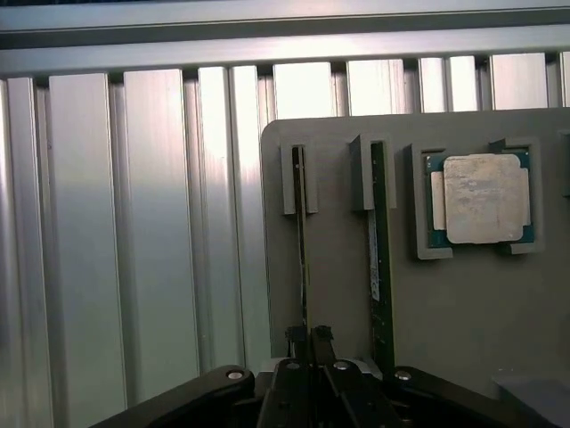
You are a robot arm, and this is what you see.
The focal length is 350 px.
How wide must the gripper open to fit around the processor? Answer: The width across the processor works out to 4.9cm.
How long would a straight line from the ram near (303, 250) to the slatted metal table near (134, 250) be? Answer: The real-world distance between the ram and the slatted metal table is approximately 9.0cm.
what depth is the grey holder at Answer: In this image, the depth of the grey holder is roughly 18.1cm.
